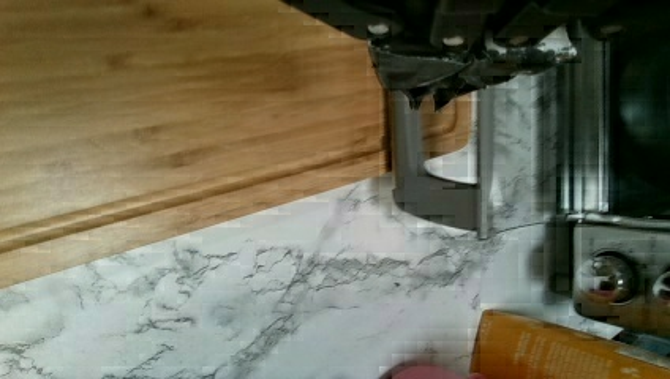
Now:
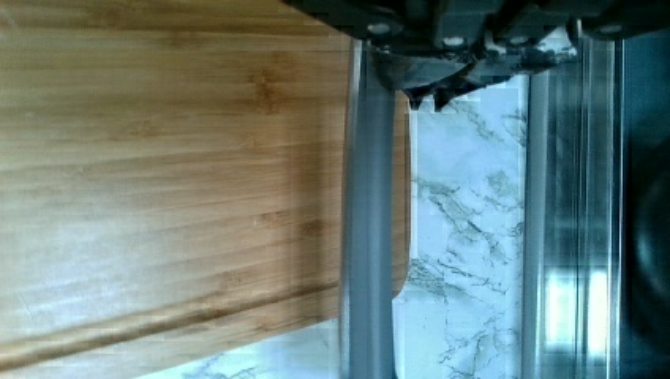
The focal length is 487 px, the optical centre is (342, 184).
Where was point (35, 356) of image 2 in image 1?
[269, 177]
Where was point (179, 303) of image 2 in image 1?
[343, 146]
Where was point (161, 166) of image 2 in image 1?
[326, 51]
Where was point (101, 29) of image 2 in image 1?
out of view
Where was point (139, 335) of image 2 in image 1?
[323, 166]
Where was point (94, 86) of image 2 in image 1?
out of view
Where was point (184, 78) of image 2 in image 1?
out of view
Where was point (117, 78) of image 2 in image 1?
out of view
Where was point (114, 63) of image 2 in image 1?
out of view
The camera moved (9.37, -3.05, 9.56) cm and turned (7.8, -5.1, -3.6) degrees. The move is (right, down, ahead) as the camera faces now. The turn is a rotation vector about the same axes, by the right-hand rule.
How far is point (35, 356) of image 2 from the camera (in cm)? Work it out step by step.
Same point in image 1: (269, 177)
Lens distortion: small
Without the rotation = (269, 177) rotated by (-7.8, 5.1, 3.6) degrees = (311, 240)
Shift in x = 311 - 35 = 276 px
Pixels from centre = 311 - 342 = -31 px
Depth = (focal length * move right - pixels from centre * move ahead) / shift = (487 * 9.37 - (-31) * 9.56) / 276 = (4563.19 - (-296.36)) / 276 = 4859.55 / 276 = 17.6 cm
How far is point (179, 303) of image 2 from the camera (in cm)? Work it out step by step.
Same point in image 1: (343, 146)
Lens distortion: small
Without the rotation = (343, 146) rotated by (-7.8, 5.1, 3.6) degrees = (387, 214)
Shift in x = 387 - 179 = 208 px
Pixels from centre = 387 - 342 = 45 px
Depth = (focal length * move right - pixels from centre * move ahead) / shift = (487 * 9.37 - 45 * 9.56) / 208 = (4563.19 - 430.2) / 208 = 4132.99 / 208 = 19.9 cm
